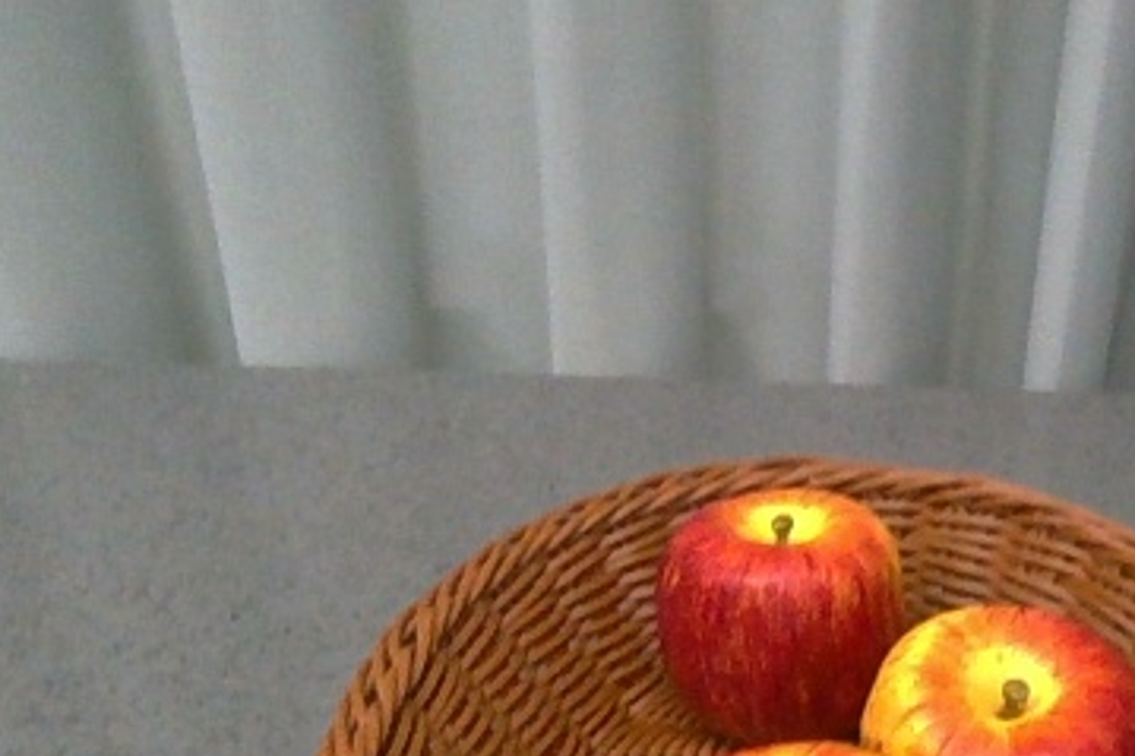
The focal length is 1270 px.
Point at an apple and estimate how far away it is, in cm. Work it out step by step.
Position in the image: (782, 580)
Opposite edges: (659, 620), (902, 610)
Span in pixels = √((902 − 659)² + (620 − 610)²) = 243 px
True span ≈ 6.6 cm
Distance = focal length × true span / span in pixels = 1270 × 6.6 / 243 = 34.5 cm
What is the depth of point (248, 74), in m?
0.575
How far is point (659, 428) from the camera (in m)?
0.595
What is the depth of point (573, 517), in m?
0.381
